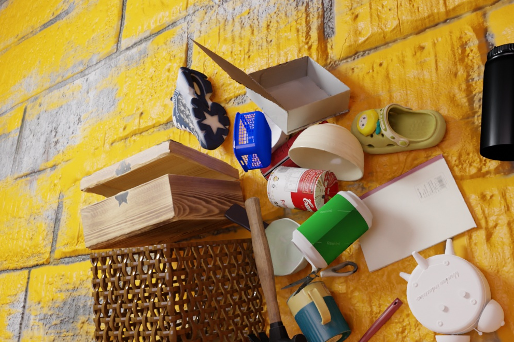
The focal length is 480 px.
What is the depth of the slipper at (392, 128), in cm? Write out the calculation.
Opposite edges: (351, 132), (444, 119)
Actual size across the view ~ 17.8 cm
Size in the image = sqrt((444 - 351)**2 + (132 - 119)**2) = 94 px
Distance from the camera = focal length * actual size / size in the image = 480 * 17.8 / 94 = 90.9 cm
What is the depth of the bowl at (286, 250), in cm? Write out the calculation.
Opposite edges: (280, 218), (291, 274)
Actual size across the view ~ 11.4 cm
Size in the image = sqrt((291 - 280)**2 + (274 - 218)**2) = 57 px
Distance from the camera = focal length * actual size / size in the image = 480 * 11.4 / 57 = 96.0 cm
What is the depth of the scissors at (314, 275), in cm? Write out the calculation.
Opposite edges: (282, 289), (356, 264)
Actual size across the view ~ 14.5 cm
Size in the image = sqrt((356 - 282)**2 + (289 - 264)**2) = 78 px
Distance from the camera = focal length * actual size / size in the image = 480 * 14.5 / 78 = 89.2 cm
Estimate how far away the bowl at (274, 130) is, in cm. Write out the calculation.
Opposite edges: (264, 113), (273, 152)
Actual size across the view ~ 9.0 cm
Size in the image = sqrt((273 - 264)**2 + (152 - 113)**2) = 40 px
Distance from the camera = focal length * actual size / size in the image = 480 * 9.0 / 40 = 108.0 cm
